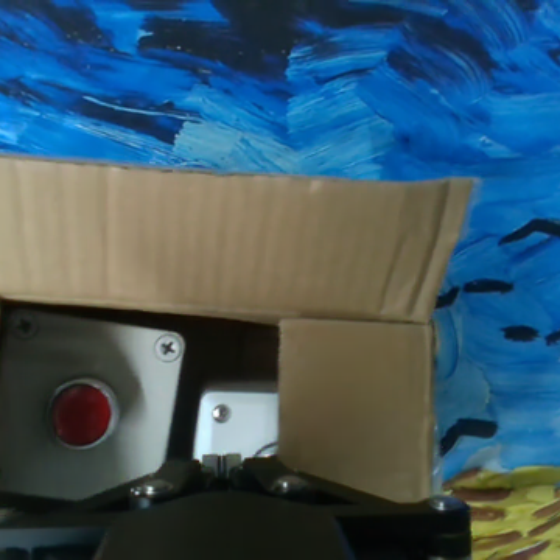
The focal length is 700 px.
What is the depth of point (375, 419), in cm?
23.6
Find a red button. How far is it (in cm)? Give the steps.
Pixel: (83, 411)
Edge pixels: (83, 383), (83, 447)
Size in pixels = 447 - 383 = 64 px
Physical size ≈ 2.5 cm
Depth = focal length · physical size / size in pixels = 700 · 2.5 / 64 = 27.3 cm
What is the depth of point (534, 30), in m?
0.41
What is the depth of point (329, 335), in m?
0.24
